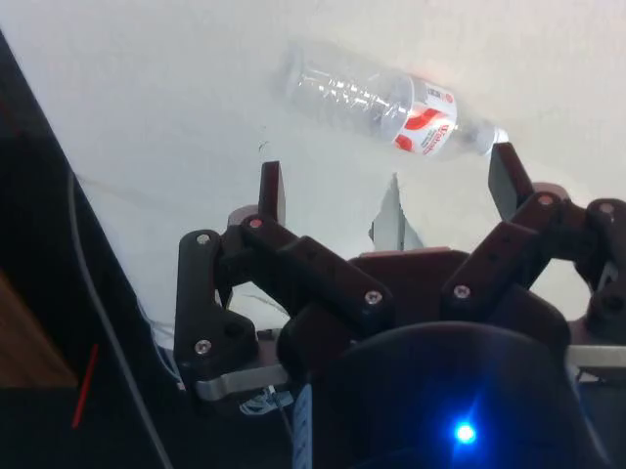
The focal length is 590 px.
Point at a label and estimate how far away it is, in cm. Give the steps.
Position in the image: (431, 119)
Edge pixels: (419, 153), (437, 86)
Size in pixels = sqrt((437 - 419)**2 + (153 - 86)**2) = 69 px
Real size ~ 6.5 cm
Distance = focal length * real size / size in pixels = 590 * 6.5 / 69 = 55.6 cm
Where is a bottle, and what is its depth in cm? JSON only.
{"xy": [387, 105], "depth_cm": 55.8}
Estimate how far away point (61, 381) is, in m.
1.12
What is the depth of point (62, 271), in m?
1.20
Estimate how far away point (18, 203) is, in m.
1.26
